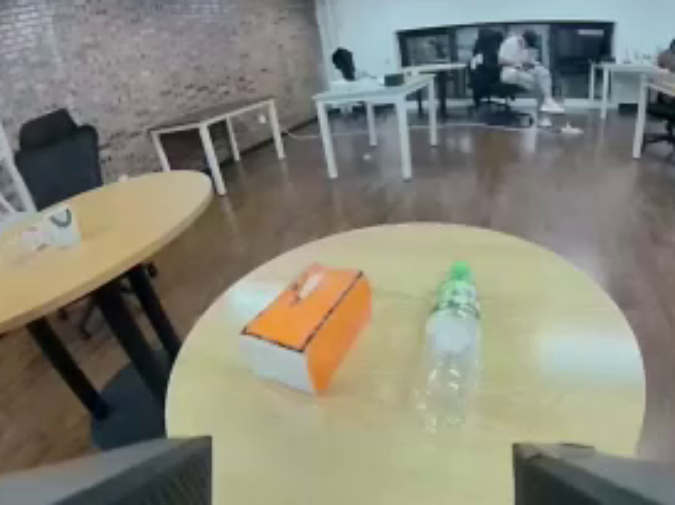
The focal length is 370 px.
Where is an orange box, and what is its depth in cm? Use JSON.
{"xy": [299, 338], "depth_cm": 35.9}
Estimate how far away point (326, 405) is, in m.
0.37
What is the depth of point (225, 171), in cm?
416.4
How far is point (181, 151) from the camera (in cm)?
378.0
